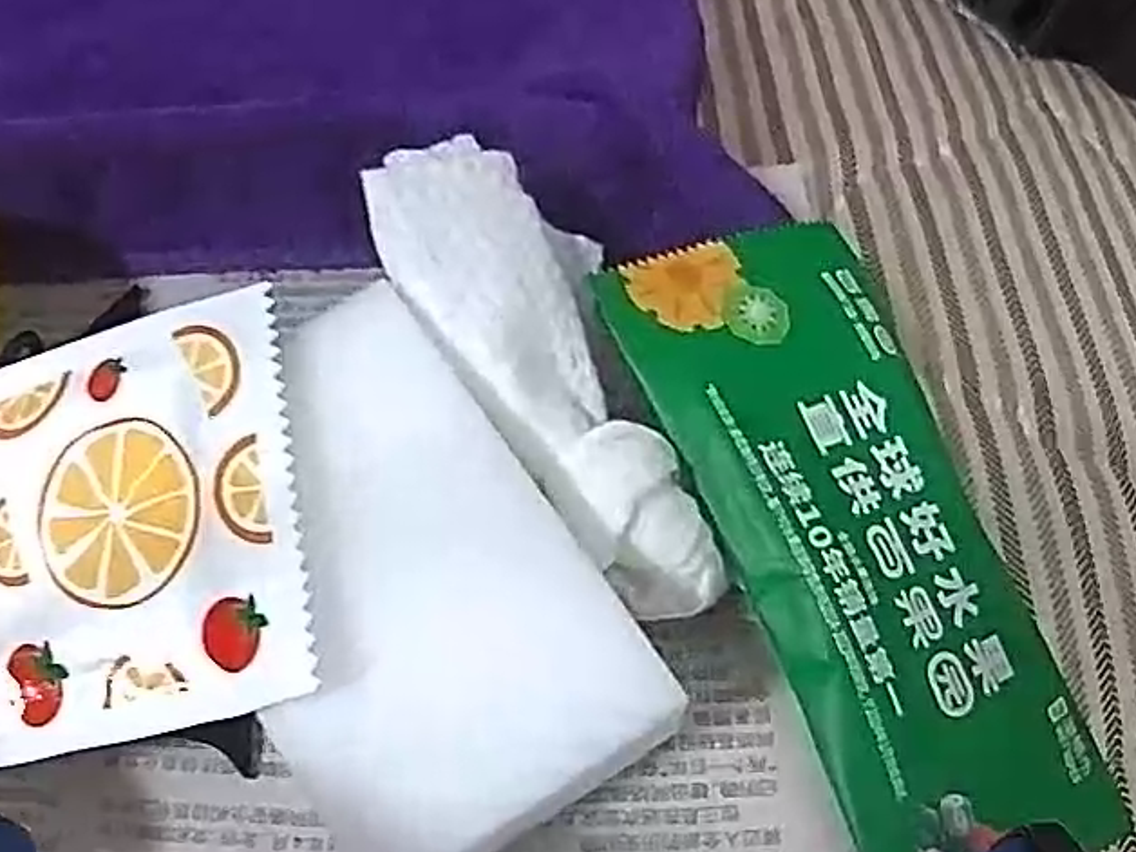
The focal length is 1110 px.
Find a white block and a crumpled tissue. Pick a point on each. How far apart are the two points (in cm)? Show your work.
White block: pixel (469, 599), depth ≈ 15.0 cm
Crumpled tissue: pixel (541, 364), depth ≈ 17.1 cm
Offset in the image plane ≈ 3.6 cm
Depth offset = 17.1 − 15.0 = 2.1 cm
Distance = √(offset in the image plane² + depth offset²) = √(3.6² + 2.1²) = 4.2 cm
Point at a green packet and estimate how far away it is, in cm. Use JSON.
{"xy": [849, 545], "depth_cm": 17.3}
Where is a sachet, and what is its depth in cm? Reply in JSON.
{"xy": [125, 527], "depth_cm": 15.4}
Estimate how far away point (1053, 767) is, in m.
0.169
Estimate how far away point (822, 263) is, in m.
0.194
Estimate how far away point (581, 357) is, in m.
0.176
